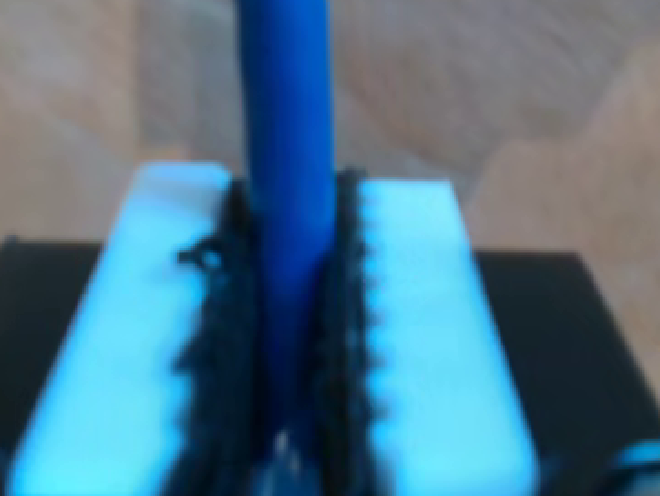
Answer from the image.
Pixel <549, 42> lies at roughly twenty-two centimetres from the camera.
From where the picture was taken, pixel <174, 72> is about twenty-three centimetres away.
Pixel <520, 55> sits twenty-two centimetres from the camera.
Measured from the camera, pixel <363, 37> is twenty-two centimetres away.
